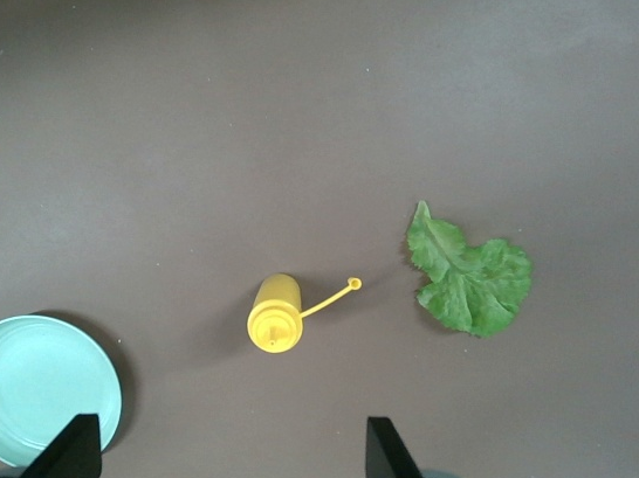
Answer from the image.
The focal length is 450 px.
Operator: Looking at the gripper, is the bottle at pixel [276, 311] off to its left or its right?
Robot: Right.
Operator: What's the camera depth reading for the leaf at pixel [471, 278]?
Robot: Around 50.5 centimeters.
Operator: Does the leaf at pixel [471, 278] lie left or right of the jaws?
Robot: Right.
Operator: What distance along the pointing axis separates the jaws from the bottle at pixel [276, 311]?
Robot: Around 21.7 centimeters.
